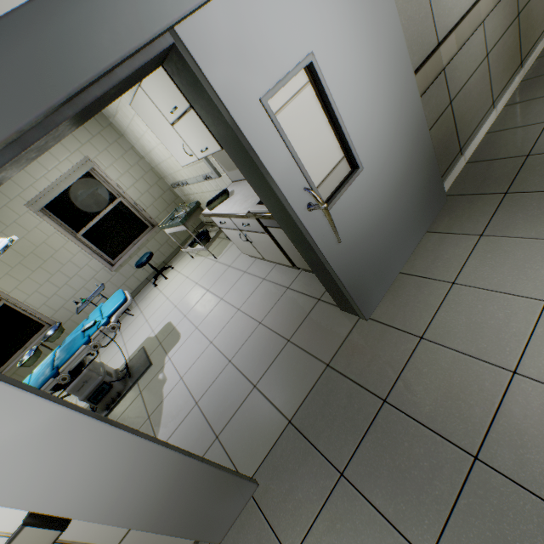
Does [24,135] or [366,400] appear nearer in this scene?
[24,135]

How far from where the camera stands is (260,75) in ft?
4.32

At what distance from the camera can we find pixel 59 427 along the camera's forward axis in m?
1.11

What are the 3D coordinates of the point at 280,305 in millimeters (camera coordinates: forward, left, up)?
(2949, -97, -364)

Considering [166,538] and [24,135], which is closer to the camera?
[24,135]

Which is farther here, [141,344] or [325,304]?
[141,344]

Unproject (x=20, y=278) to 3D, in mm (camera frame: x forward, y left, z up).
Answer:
(4801, 4433, -113)

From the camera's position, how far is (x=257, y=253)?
11.8 ft

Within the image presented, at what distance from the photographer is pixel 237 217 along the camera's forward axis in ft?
9.28

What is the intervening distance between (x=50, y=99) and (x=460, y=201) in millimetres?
2927

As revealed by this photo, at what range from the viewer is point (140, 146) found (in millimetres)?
5141

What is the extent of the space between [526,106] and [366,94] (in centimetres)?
241

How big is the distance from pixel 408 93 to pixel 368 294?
150 centimetres

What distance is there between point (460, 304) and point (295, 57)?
1.84 meters

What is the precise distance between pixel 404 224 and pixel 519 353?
1.15 m

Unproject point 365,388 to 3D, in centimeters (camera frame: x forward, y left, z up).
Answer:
(186, -64, -79)

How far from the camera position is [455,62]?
2395mm

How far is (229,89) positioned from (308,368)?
1.96m

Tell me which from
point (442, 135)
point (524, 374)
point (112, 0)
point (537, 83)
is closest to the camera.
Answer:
point (112, 0)

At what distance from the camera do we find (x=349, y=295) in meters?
2.02

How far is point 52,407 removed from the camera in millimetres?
1081

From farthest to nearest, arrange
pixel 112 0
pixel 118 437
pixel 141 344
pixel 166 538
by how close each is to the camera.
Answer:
pixel 141 344 > pixel 166 538 > pixel 118 437 > pixel 112 0

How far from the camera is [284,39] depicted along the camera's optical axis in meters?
1.35
